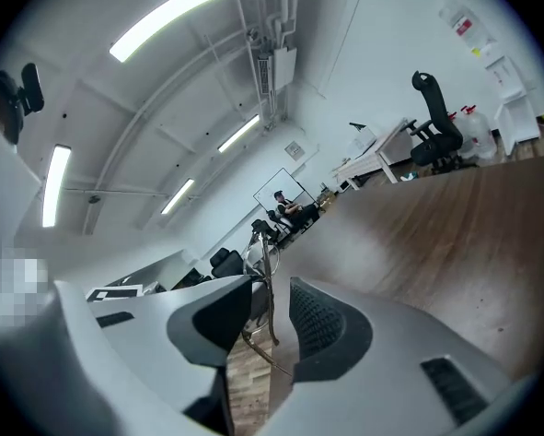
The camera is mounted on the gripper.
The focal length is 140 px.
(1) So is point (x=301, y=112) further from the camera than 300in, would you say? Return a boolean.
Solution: false
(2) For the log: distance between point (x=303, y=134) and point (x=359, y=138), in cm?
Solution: Straight line: 276.9cm.
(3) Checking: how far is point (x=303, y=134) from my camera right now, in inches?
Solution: The depth is 154.2in.
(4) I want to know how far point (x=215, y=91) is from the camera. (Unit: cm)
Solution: 194.8cm.
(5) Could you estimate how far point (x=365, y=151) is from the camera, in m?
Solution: It's roughly 1.642m from the lens.
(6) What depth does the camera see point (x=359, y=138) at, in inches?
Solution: About 63.6in from the camera.
